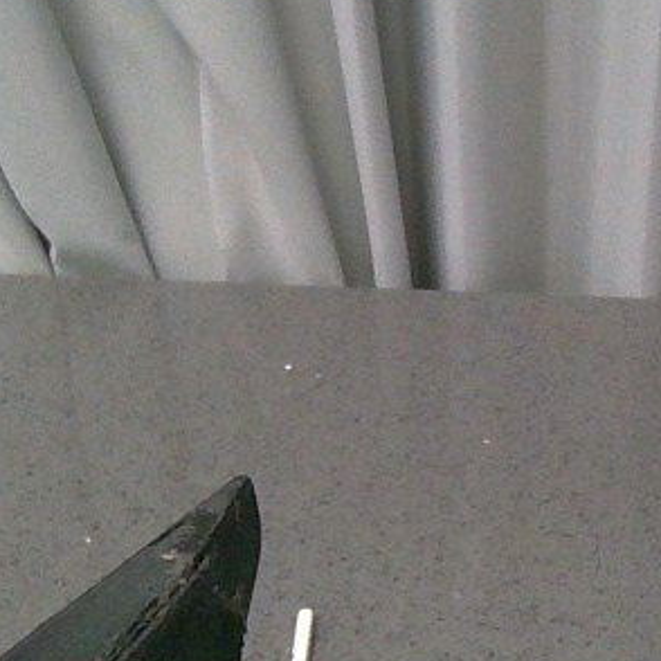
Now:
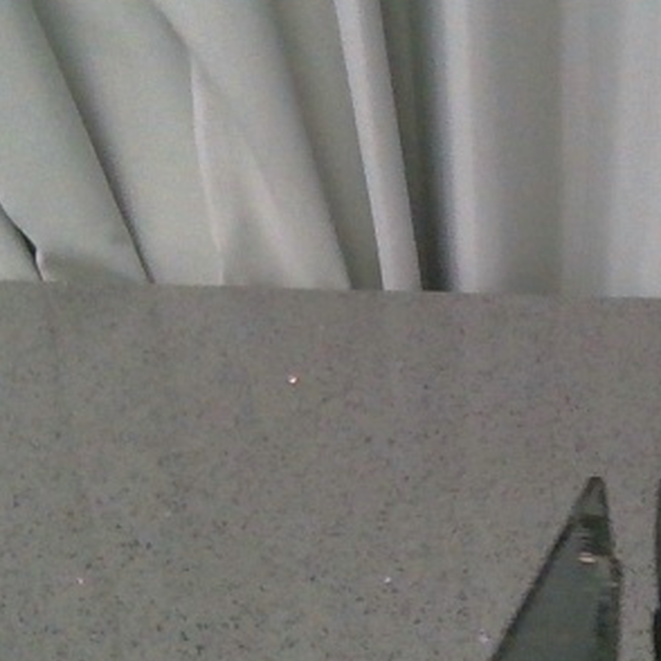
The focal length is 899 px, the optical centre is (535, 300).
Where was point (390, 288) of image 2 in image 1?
[382, 286]
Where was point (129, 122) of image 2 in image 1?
[139, 126]
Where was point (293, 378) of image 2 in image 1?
[288, 366]
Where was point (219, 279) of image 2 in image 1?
[221, 276]
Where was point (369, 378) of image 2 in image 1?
[360, 366]
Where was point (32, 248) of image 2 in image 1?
[47, 244]
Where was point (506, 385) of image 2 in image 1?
[488, 373]
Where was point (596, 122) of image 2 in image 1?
[577, 130]
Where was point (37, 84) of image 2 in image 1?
[55, 88]
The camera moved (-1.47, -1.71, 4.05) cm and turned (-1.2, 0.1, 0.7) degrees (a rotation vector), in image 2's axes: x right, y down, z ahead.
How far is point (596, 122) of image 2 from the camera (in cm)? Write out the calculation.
In image 1: (577, 130)
Lens distortion: small
Corrected for the turn = (577, 130) rotated by (1.2, -0.1, -0.7) degrees = (573, 110)
Shift in x = 573 - 596 = -23 px
Pixels from centre = 573 - 535 = 38 px
Depth = (focal length * move right - pixels from centre * move ahead) / shift = (899 * (-1.47) - 38 * 4.05) / (-23) = (-1321.53 - 153.9) / (-23) = -1475.43 / (-23) = 64.1 cm
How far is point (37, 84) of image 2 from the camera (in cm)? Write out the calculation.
In image 1: (55, 88)
Lens distortion: small
Corrected for the turn = (55, 88) rotated by (1.2, -0.1, -0.7) degrees = (48, 74)
Shift in x = 48 - 37 = 11 px
Pixels from centre = 48 - 535 = -487 px
Depth = (focal length * move right - pixels from centre * move ahead) / shift = (899 * (-1.47) - (-487) * 4.05) / 11 = (-1321.53 - (-1972.35)) / 11 = 650.82 / 11 = 59.2 cm
